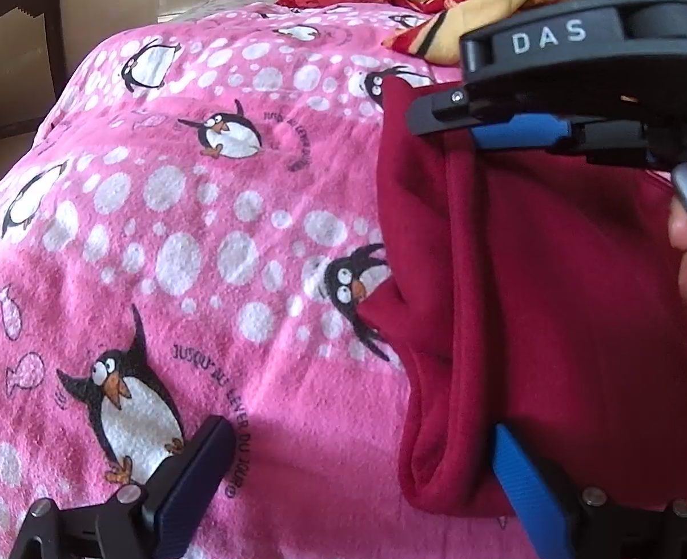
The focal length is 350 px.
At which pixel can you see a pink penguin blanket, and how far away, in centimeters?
(158, 256), 12.2 centimeters

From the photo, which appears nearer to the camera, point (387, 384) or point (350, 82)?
point (387, 384)

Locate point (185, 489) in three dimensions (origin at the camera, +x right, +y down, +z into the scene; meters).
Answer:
(-0.040, 0.050, 0.069)

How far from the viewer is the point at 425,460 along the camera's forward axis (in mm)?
101

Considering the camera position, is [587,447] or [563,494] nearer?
[563,494]

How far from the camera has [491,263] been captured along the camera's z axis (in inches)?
5.00

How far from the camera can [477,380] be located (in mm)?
99

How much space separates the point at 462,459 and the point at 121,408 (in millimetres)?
111

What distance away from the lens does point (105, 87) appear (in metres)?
0.195

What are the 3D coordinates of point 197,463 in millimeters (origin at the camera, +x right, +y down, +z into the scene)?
(-39, 47, 77)

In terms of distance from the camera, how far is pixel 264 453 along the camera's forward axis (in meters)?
0.101

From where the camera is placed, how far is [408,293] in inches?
4.80

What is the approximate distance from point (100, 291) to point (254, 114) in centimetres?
12.7

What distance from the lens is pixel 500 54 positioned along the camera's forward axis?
7.1 centimetres

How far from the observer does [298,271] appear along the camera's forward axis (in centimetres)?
13.7

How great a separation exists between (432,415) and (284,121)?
16.5cm

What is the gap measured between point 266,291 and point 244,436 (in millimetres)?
54

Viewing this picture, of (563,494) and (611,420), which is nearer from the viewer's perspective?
(563,494)
